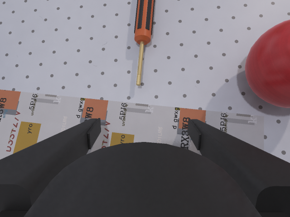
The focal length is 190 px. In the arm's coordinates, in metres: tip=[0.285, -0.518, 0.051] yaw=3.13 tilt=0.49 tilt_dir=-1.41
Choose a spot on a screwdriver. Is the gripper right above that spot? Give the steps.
Screwdriver: at (143, 29)
Where the gripper would land: (145, 126)
Gap right in the image ≈ -0.001 m
Gap up in the image ≈ 0.090 m
Image right, in the arm's axes = (cos(yaw), sin(yaw)) = (cos(3.13), sin(3.13)) = (-1.000, 0.012)
Image up, in the arm's axes = (-sin(yaw), cos(yaw)) = (-0.012, -1.000)
Move = gap right × image right + gap up × image up = -0.001 × (-1.000, 0.012) + 0.090 × (-0.012, -1.000) = (0.000, -0.090) m
New position = tip + move = (0.285, -0.518) + (0.000, -0.090) = (0.285, -0.608) m
Length of the move = √(0.000² + (-0.090)²) = 0.090 m
Lined up (within 0.02 m)? 0.090 ≥ 0.02, so no
